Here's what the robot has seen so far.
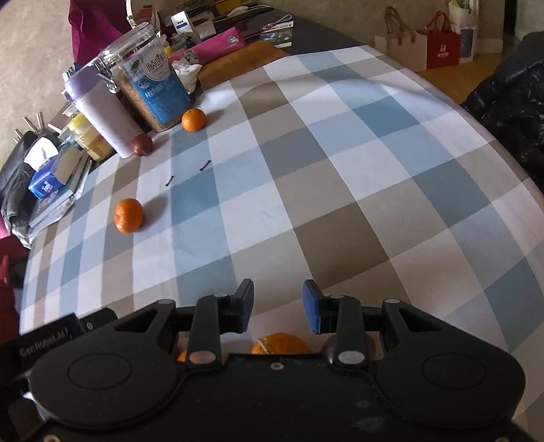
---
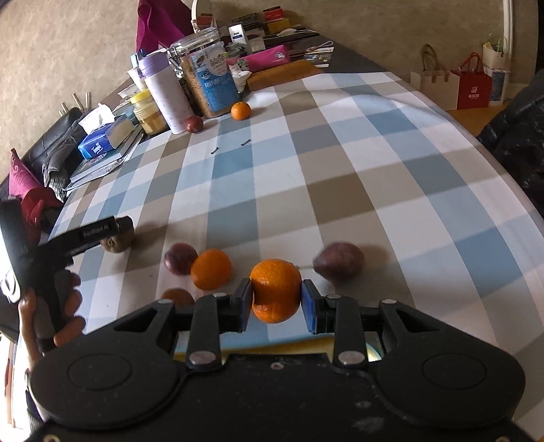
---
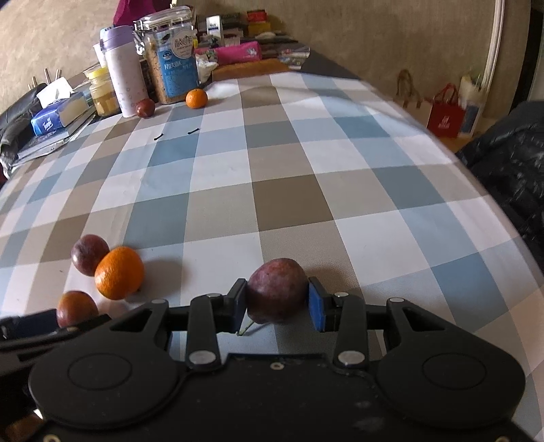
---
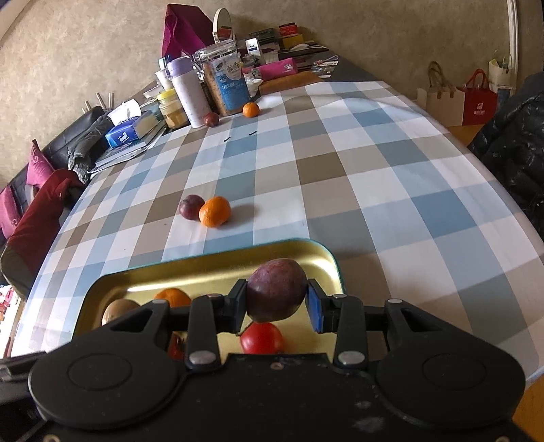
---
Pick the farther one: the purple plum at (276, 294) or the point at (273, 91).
the point at (273, 91)
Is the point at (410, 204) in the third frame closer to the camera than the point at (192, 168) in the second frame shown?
yep
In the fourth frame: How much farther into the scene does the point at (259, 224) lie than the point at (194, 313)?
22 cm
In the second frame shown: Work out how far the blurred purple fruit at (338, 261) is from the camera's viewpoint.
20 cm
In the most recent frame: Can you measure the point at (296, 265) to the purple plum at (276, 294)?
2 cm
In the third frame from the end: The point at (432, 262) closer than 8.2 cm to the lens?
nope
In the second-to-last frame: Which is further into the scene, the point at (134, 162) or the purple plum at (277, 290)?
the point at (134, 162)
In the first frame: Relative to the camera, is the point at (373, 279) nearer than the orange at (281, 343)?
nope
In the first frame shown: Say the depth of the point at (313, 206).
23 cm
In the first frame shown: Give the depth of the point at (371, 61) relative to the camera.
34 cm
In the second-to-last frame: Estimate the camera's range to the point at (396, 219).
21 cm
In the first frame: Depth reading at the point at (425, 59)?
134 cm
